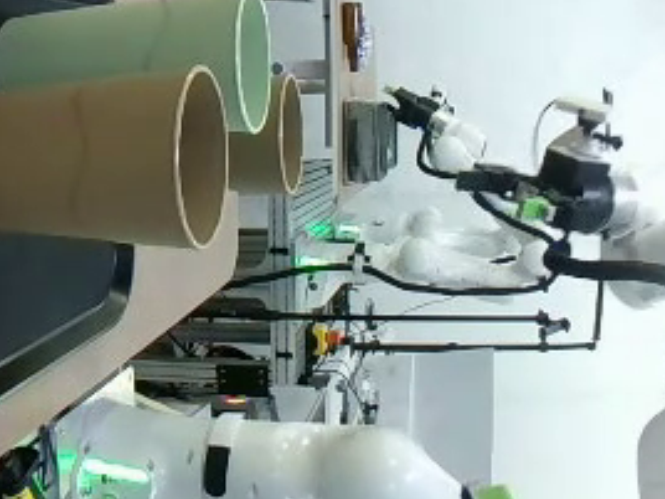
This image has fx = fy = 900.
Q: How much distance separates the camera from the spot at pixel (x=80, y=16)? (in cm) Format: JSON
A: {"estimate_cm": 49.8}
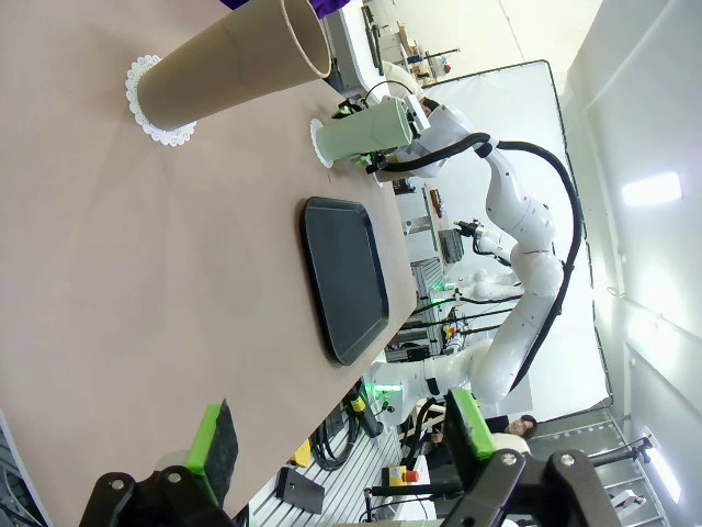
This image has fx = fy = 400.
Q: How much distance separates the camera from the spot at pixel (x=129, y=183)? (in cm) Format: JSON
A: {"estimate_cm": 27.9}
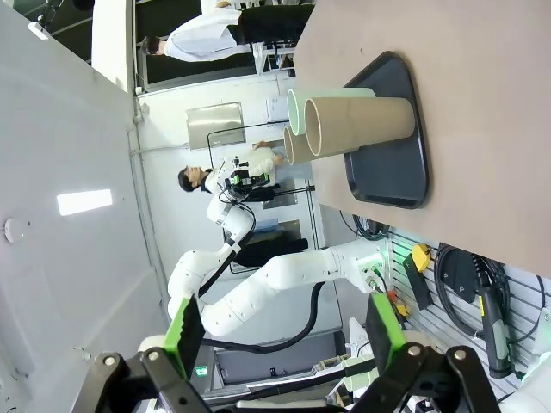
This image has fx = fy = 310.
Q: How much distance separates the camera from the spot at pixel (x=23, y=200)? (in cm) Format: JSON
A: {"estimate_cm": 162.3}
